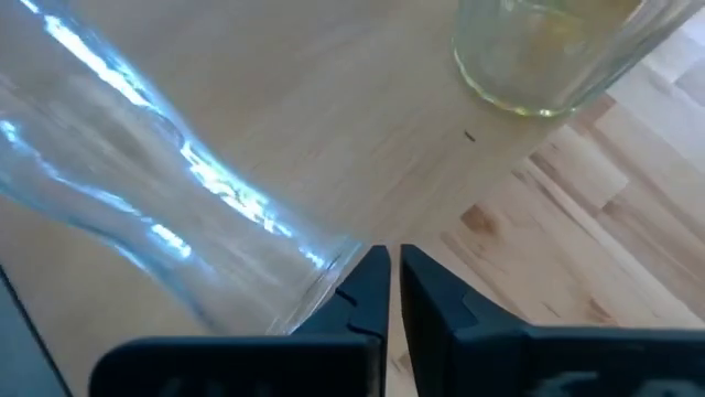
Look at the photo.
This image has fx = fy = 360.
| distance camera to the spot at pixel <108, 300> | 0.12 metres |
| depth to the spot at pixel <69, 331> | 0.12 metres |
| depth difference (the spot at pixel <361, 106> farther than the spot at pixel <326, 309>) | 0.07 metres |
| depth reading for the spot at pixel <247, 93> | 0.14 metres |
| camera depth of the spot at pixel <320, 300> | 0.12 metres |
| depth to the spot at pixel <259, 117> | 0.14 metres |
| distance the spot at pixel <69, 331> to the spot at pixel <326, 309> | 0.11 metres |
